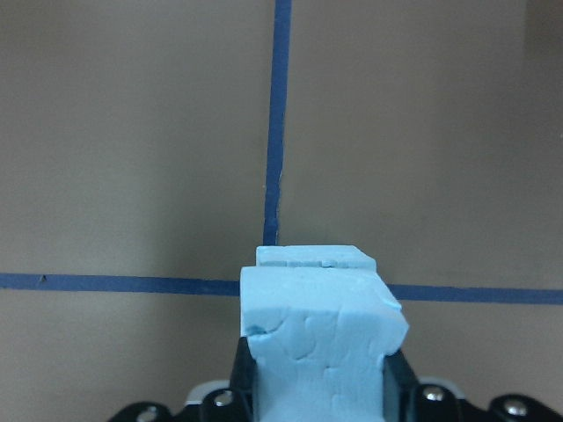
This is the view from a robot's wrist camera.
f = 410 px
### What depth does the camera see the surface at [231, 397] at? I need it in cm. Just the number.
10.9

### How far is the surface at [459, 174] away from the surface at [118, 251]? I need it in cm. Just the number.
21.8

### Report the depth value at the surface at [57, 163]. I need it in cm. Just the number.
24.6

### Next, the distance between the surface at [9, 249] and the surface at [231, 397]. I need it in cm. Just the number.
21.0

